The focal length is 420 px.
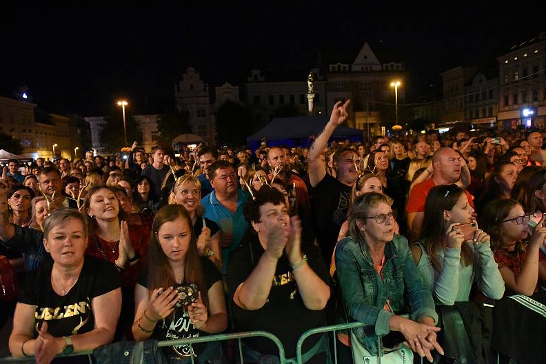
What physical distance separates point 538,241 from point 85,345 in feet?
10.5

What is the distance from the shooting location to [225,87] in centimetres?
6030

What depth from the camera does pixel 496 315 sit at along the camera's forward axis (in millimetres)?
2977

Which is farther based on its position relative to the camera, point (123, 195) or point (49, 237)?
point (123, 195)

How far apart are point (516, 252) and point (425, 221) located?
78cm

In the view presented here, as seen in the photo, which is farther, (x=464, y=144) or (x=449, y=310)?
(x=464, y=144)

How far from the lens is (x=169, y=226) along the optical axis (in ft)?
9.68

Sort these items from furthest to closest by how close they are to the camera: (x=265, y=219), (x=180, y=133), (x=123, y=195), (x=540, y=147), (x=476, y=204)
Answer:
(x=180, y=133)
(x=540, y=147)
(x=476, y=204)
(x=123, y=195)
(x=265, y=219)

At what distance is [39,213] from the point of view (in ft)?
14.8

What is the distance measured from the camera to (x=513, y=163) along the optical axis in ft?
17.7

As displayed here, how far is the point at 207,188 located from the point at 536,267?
14.8 feet

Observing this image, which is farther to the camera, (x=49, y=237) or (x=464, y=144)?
(x=464, y=144)

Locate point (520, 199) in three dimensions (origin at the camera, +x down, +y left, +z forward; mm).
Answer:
(189, -2610, 4387)

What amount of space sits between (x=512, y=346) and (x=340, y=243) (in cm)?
138

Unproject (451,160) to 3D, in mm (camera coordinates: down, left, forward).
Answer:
(-237, -1972, 4598)

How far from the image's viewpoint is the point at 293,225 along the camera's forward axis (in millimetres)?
2430

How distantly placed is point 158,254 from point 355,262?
1402 millimetres

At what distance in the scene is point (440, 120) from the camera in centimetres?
6974

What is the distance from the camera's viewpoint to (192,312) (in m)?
2.73

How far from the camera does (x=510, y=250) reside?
3.43 meters

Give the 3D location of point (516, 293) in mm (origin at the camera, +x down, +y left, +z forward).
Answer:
(845, -1839, 3145)

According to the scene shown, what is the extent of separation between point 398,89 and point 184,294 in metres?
68.2

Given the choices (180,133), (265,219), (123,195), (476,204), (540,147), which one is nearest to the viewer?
(265,219)
